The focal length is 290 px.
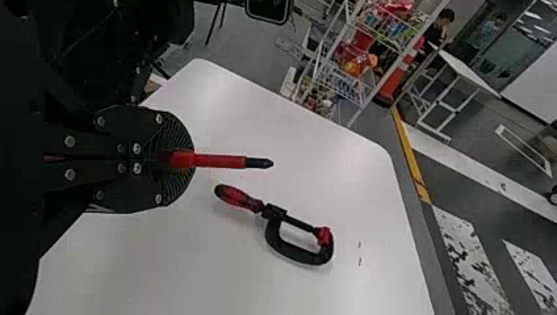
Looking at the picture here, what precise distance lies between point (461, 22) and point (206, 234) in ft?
22.167

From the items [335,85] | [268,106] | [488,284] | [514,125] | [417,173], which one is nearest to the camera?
[268,106]

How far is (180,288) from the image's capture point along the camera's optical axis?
329 millimetres

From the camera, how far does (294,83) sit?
7.819 feet

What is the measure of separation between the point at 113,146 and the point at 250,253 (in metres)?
0.303

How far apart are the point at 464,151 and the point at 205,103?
3.710 m

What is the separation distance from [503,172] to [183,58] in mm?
3895

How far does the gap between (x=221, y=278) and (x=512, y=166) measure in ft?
15.890

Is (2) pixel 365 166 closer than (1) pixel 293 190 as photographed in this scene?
No

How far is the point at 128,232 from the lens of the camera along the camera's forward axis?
0.347 metres

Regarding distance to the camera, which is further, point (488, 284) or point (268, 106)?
point (488, 284)

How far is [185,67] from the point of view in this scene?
2.229 ft

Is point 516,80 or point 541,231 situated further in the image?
point 516,80

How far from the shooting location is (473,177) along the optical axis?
9.811 ft

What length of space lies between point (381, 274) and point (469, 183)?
292.3cm

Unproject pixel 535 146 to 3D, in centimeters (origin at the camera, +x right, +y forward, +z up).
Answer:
(478.3, 536.3, 18.9)

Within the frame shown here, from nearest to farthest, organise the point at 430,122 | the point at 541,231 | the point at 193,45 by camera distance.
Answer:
1. the point at 193,45
2. the point at 541,231
3. the point at 430,122

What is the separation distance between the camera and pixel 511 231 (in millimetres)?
2464

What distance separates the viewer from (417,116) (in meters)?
3.617

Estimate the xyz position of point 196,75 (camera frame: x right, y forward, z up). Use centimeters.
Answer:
(-20.5, 67.4, 19.2)

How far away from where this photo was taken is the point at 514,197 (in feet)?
10.122

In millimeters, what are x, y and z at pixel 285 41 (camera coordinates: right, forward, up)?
(32, 3314, 1340)

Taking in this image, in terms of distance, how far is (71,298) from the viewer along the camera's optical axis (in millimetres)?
279
